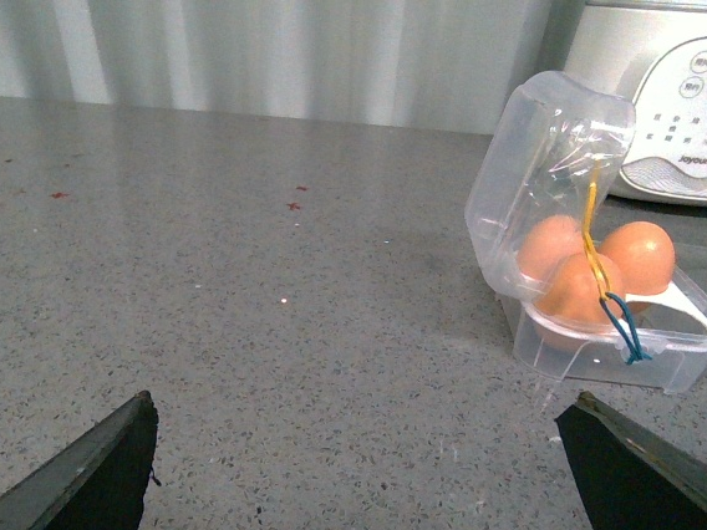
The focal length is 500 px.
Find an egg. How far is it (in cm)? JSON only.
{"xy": [640, 248], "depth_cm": 28.0}
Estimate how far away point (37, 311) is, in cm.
29.4
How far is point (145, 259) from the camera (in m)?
0.354
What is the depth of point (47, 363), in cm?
25.6
